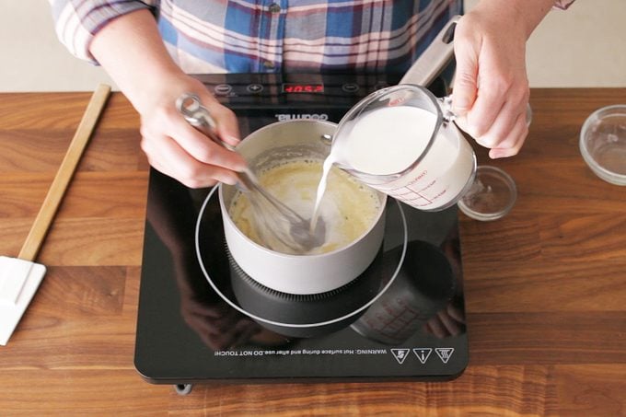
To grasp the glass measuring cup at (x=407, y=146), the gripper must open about 12.0 centimetres.
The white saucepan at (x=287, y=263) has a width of 15.6 centimetres.
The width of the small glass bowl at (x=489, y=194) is 5.7 centimetres.
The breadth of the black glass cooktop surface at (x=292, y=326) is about 29.6 centimetres.
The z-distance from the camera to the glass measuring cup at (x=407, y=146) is 90.1 centimetres.
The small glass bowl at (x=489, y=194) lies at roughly 107.9 centimetres from the camera.
